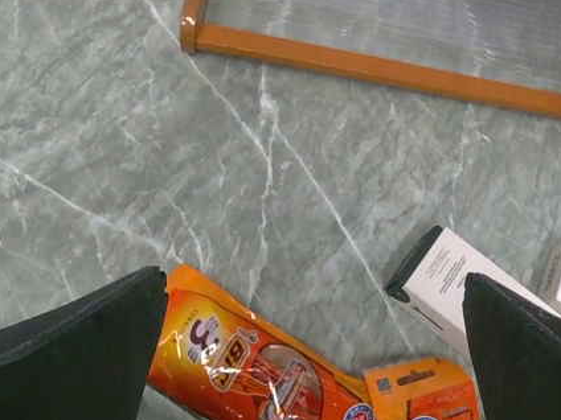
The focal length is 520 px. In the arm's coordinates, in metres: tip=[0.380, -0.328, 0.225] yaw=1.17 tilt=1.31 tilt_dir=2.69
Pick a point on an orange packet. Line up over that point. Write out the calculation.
Orange packet: pixel (225, 362)
Going straight down, the gripper lands at: (266, 368)
Offset right in the picture ≈ -0.024 m
Offset up in the picture ≈ 0.003 m
Picture right, in the arm's axes = (cos(yaw), sin(yaw)) = (cos(1.17), sin(1.17)) = (0.390, 0.921)
Picture up, in the arm's axes = (-sin(yaw), cos(yaw)) = (-0.921, 0.390)
Move = offset right * picture right + offset up * picture up = -0.024 * (0.390, 0.921) + 0.003 * (-0.921, 0.390) = (-0.012, -0.021) m
New position = tip + move = (0.380, -0.328) + (-0.012, -0.021) = (0.368, -0.349) m
Length of the move = sqrt((-0.012)^2 + (-0.021)^2) = 0.024 m
Already lined up (within 0.02 m)? 0.024 >= 0.02, so no
